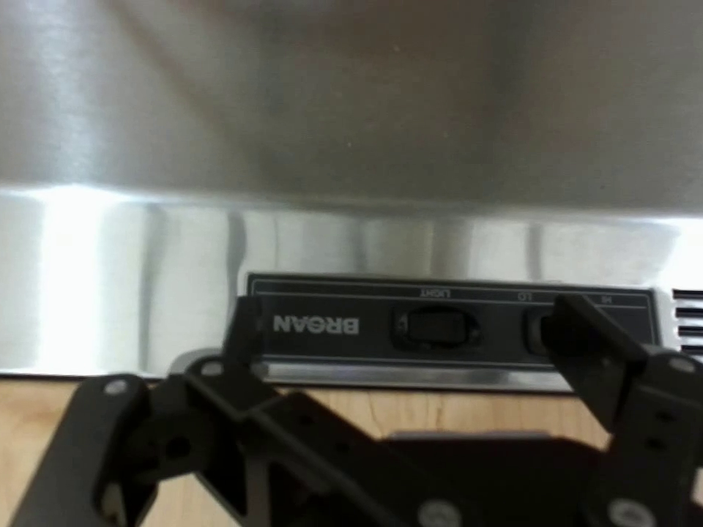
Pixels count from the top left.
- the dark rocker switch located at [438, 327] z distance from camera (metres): 0.187
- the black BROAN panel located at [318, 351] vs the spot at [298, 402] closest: spot at [298, 402]
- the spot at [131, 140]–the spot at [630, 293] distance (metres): 0.179
